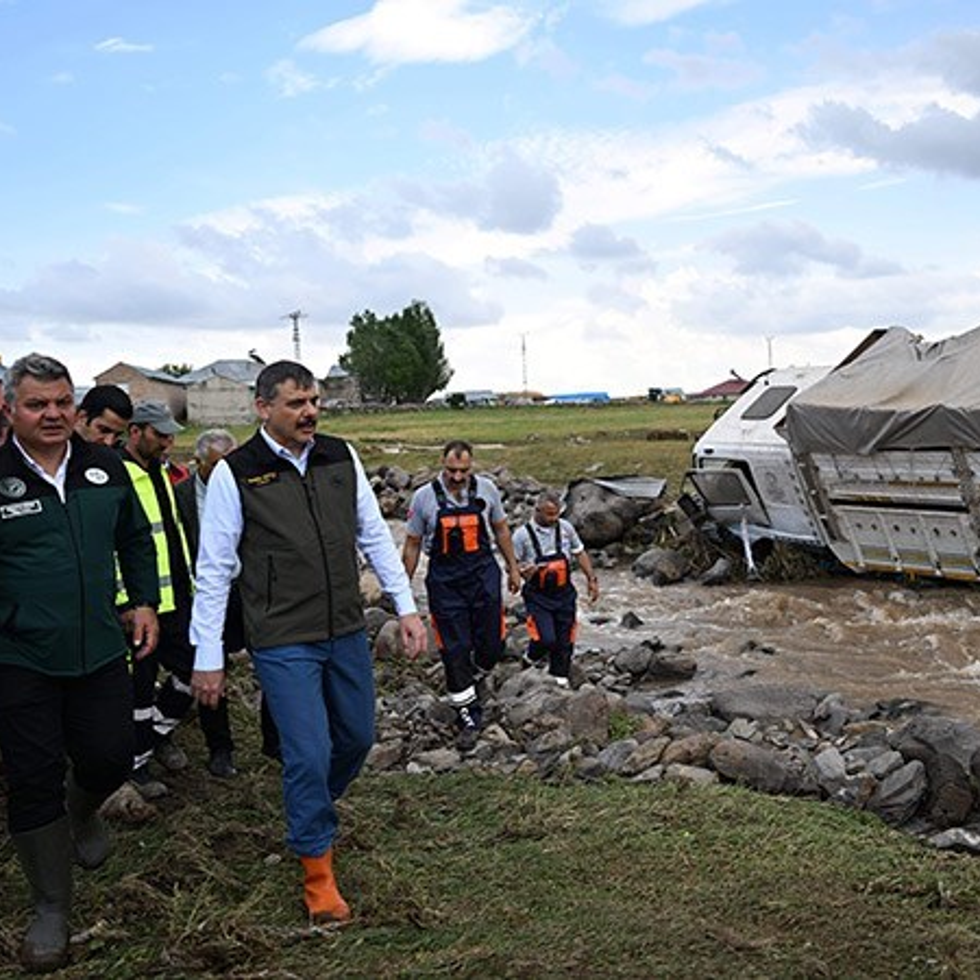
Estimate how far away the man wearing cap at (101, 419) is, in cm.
554.3
